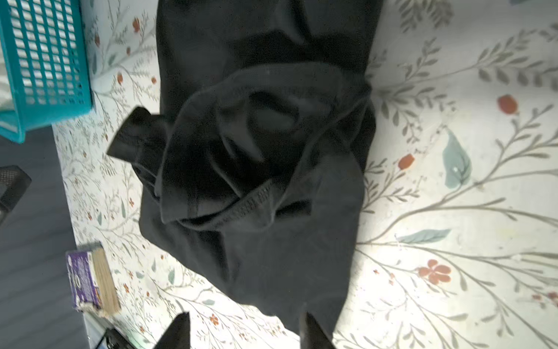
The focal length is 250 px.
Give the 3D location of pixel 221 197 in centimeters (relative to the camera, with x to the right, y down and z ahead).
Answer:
(-4.3, 1.6, 17.7)

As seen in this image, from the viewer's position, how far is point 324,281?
19.8 centimetres

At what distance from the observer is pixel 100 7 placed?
0.32 meters

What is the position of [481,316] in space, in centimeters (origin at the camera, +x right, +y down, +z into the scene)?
(11.9, 8.0, 16.3)

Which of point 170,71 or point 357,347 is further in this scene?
point 170,71

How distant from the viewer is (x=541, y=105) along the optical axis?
138 mm

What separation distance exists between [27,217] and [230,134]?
67.4cm

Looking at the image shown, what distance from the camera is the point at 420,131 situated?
0.16m

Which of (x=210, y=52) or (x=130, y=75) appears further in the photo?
(x=130, y=75)

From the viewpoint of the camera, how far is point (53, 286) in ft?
1.87

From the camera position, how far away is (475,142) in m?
0.15

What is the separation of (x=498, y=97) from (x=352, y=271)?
0.13 metres

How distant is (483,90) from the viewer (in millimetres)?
147

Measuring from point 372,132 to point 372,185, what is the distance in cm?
3.4

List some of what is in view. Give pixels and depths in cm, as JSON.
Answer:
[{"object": "purple box", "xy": [86, 276], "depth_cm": 47.0}]

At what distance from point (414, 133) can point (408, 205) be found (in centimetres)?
4.2

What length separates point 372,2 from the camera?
0.15 meters

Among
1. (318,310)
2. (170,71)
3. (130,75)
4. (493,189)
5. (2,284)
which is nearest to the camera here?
(493,189)
